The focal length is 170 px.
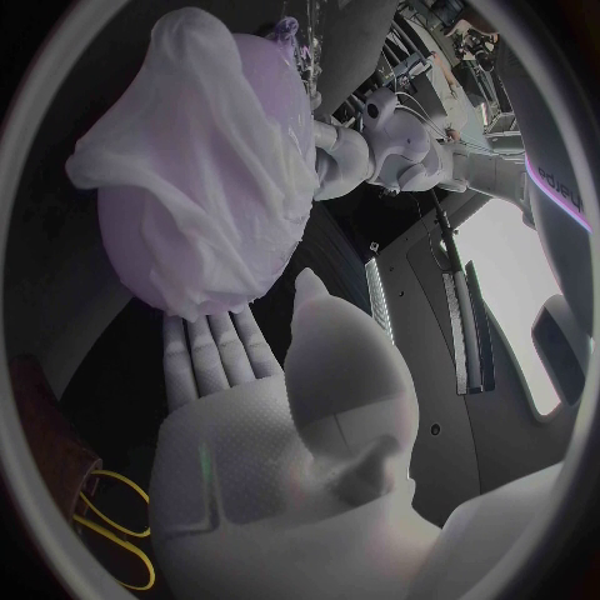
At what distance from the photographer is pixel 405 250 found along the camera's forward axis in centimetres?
222.4

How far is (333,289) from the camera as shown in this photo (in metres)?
1.505

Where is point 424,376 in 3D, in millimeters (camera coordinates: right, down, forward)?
(1129, 544, 1168)

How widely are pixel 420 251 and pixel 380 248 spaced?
879mm

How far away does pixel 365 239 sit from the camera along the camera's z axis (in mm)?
2791

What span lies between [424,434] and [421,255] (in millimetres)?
1782

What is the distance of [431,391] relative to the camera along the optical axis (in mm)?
1042

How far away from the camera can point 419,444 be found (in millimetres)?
888

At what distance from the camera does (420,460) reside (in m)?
0.805

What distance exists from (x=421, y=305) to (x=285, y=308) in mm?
1566

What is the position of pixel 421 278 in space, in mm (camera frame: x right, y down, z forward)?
(1549, -211, 1728)

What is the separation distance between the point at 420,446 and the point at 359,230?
8.698ft

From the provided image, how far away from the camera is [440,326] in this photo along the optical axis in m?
1.253

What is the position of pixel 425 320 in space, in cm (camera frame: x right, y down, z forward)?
(134.3, 17.4, 143.7)

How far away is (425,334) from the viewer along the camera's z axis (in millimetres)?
1367

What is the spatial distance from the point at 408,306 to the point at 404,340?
37.2 cm

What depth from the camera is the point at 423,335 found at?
4.538 feet
